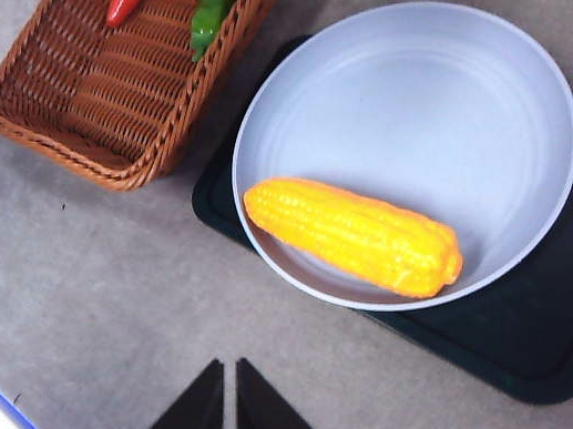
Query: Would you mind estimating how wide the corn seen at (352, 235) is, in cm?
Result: I'd say 4.5 cm.
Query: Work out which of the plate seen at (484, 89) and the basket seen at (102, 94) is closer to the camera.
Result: Going with the plate.
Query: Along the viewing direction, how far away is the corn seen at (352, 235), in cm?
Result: It's roughly 27.9 cm from the lens.
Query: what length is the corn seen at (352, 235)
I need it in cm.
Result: 13.5 cm end to end.
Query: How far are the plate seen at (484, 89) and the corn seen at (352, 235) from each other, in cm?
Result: Around 13.3 cm, point to point.
